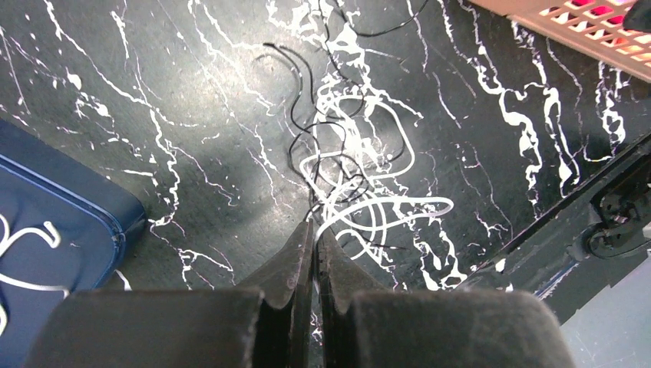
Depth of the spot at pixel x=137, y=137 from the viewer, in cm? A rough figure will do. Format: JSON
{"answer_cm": 22}
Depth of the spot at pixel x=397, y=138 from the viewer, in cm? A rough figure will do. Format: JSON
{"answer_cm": 27}
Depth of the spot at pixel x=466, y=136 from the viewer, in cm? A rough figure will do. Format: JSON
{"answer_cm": 29}
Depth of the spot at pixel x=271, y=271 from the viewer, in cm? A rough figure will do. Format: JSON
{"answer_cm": 9}
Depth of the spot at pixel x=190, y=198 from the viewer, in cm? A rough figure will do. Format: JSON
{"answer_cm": 23}
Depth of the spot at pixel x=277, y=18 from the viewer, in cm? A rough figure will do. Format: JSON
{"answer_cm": 23}
